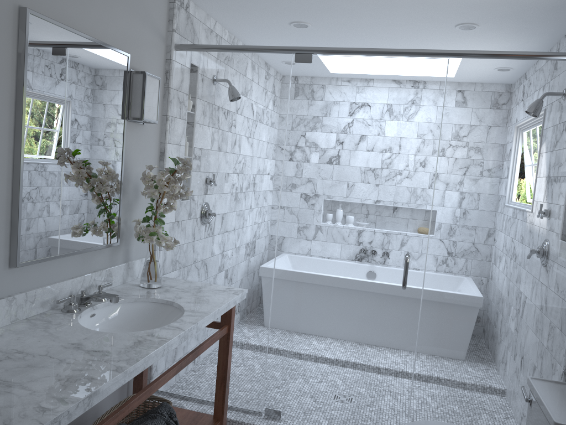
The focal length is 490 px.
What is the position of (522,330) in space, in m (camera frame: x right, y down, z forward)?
(2.47, 1.21, 5.07)

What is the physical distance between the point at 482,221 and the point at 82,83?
5740 mm

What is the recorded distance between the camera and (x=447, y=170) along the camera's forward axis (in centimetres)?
686

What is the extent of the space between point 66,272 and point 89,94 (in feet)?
2.66

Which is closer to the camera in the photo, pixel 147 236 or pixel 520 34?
pixel 147 236

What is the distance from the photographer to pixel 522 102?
22.2 ft

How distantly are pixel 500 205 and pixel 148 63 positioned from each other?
539 centimetres

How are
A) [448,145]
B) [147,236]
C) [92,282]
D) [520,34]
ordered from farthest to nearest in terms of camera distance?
1. [448,145]
2. [520,34]
3. [147,236]
4. [92,282]

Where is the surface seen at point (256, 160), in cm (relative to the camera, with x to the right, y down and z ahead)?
(-38, -73, 692)

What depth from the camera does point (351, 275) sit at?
6433 mm

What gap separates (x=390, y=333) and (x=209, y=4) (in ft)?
13.1

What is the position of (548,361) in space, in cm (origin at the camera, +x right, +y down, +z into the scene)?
(246, 138, 456)

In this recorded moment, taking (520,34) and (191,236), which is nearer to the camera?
(520,34)

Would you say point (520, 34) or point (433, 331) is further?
point (433, 331)

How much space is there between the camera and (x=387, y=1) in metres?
2.75

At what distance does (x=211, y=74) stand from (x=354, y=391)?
4469 mm

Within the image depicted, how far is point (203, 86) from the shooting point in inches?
260

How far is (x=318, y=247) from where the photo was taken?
6.71 m

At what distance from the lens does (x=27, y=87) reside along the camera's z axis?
6.08 ft

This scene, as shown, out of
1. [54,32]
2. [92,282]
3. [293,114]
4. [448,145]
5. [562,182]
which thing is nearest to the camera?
[54,32]

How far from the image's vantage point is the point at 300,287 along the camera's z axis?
5.87 metres

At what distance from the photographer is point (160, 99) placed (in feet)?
9.38

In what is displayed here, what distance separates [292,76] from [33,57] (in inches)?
251
